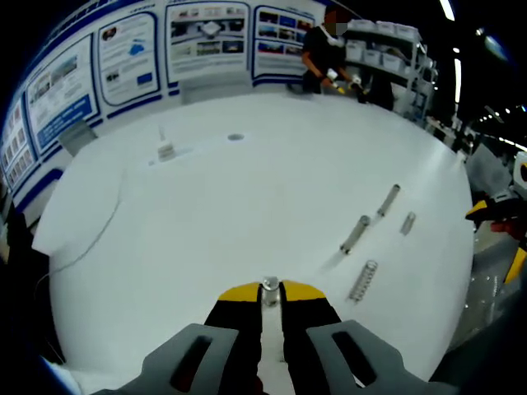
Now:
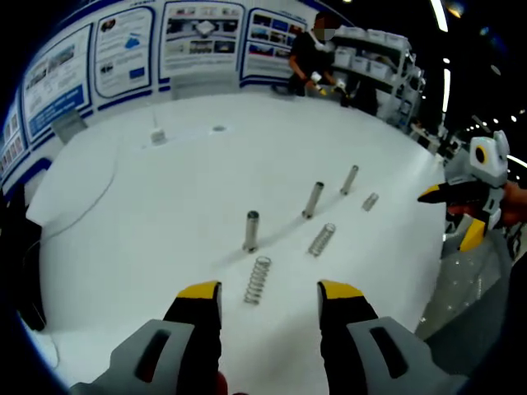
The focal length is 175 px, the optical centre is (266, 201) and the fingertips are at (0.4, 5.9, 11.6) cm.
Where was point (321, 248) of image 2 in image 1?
[362, 292]
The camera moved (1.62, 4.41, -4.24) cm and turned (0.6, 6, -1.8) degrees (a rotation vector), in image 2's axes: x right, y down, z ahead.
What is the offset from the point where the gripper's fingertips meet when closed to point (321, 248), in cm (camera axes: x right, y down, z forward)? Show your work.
Same point in image 1: (362, 292)
Lens distortion: too large to triangulate
Depth by eye ≈ 20.1 cm
Right of the camera ≈ 6.8 cm
Down from the camera ≈ 5.8 cm
From the fingertips = (right, down, depth) - fingertips = (6.8, 5.8, 20.1) - (0.4, 5.9, 11.6) = (6.4, -0.1, 8.5) cm
Would the fingertips close on that exact spot? no
